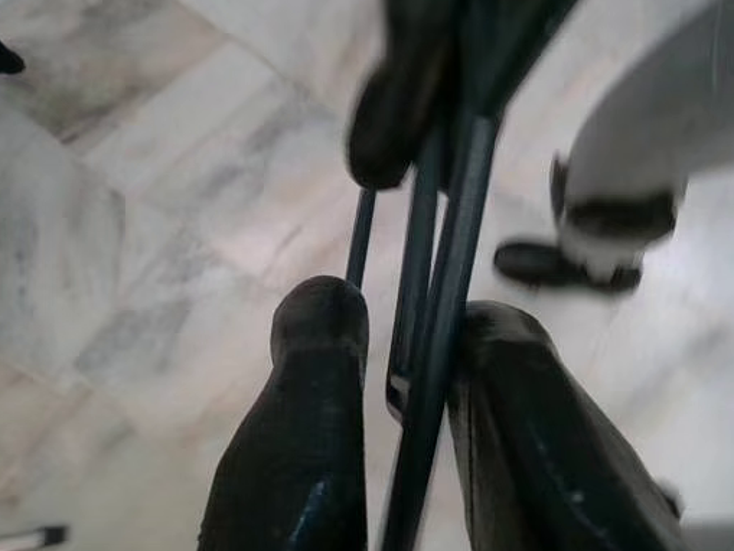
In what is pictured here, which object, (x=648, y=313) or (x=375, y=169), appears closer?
(x=375, y=169)

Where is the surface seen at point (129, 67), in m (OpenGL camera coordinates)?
(-0.397, 0.347, -0.971)

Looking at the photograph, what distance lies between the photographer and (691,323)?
77.3cm

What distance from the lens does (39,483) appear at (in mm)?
844

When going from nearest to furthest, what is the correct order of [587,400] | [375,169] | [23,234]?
1. [587,400]
2. [375,169]
3. [23,234]

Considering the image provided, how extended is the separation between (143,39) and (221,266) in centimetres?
42.6

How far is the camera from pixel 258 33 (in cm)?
95.9

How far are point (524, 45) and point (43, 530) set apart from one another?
3.121 feet

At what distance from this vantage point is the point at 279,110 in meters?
0.923

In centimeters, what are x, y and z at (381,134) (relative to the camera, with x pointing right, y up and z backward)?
(0.2, 2.4, -10.0)

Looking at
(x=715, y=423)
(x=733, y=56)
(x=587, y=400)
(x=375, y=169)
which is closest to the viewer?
(x=587, y=400)

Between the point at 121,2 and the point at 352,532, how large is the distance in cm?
114.6

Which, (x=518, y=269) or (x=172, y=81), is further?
(x=172, y=81)

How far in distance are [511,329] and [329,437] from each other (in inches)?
1.25

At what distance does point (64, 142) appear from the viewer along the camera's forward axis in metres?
0.954

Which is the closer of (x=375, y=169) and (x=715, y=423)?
(x=375, y=169)

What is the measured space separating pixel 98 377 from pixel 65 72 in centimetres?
52.0

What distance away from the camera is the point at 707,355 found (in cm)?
76.2

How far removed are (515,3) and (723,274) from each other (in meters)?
0.837

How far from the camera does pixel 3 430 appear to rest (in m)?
0.866

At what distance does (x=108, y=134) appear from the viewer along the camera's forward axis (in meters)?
0.947

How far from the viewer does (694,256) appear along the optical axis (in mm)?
794

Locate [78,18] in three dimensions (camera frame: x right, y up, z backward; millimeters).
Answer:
(-498, 444, -1004)
